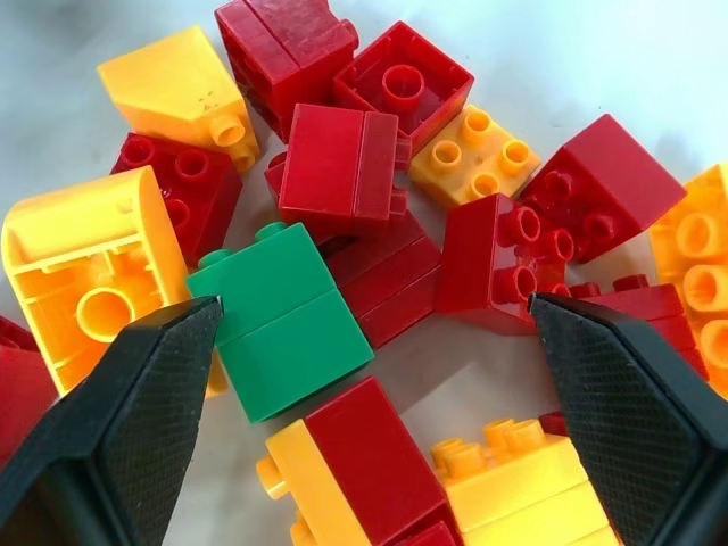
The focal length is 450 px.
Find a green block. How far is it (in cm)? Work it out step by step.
Position in the image: (314, 346)
Edges: (234, 387), (357, 325)
Size in the image = √((357 - 234)² + (387 - 325)²) = 138 px
Physical size ≈ 3.1 cm
Depth = focal length · physical size / size in the image = 450 · 3.1 / 138 = 10.1 cm
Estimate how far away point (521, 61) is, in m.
0.17
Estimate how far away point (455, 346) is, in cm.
13.1
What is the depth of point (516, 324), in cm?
11.6
